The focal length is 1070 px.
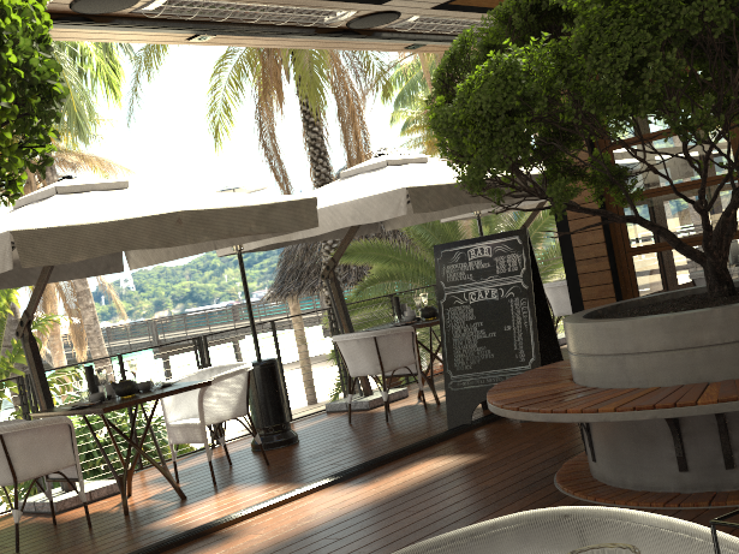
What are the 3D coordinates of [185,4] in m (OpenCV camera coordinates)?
(-1.05, -1.56, 6.07)

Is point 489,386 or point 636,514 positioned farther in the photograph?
point 489,386

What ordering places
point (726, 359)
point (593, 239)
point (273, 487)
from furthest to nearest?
1. point (593, 239)
2. point (273, 487)
3. point (726, 359)

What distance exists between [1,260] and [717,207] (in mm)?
5513

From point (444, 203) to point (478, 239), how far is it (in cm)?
49

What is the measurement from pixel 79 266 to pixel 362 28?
3139 millimetres

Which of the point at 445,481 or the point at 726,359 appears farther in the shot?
the point at 445,481

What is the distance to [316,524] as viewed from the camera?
5.76 m

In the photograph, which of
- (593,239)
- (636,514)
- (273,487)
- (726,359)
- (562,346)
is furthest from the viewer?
(562,346)

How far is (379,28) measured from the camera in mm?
7597

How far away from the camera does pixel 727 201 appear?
8459mm

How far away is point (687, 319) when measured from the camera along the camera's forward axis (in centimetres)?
492

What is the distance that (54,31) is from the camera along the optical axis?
605 cm

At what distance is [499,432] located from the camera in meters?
7.59

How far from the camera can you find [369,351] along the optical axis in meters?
9.04

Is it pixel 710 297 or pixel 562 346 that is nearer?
pixel 710 297

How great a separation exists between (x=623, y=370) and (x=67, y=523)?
3.95m

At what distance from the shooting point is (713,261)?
5.25m

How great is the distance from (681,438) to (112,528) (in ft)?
11.8

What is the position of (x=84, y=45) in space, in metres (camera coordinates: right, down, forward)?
(-7.62, -6.20, 28.26)

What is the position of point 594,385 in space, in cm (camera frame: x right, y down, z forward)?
(112, 54, 537)

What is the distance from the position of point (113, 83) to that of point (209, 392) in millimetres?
22597

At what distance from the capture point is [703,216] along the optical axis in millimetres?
4946
